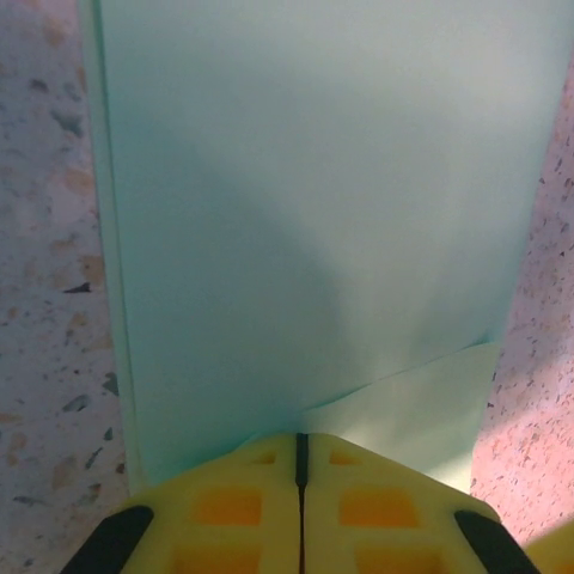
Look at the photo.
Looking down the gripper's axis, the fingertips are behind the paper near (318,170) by 10 millimetres.
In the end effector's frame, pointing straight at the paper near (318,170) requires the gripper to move up.
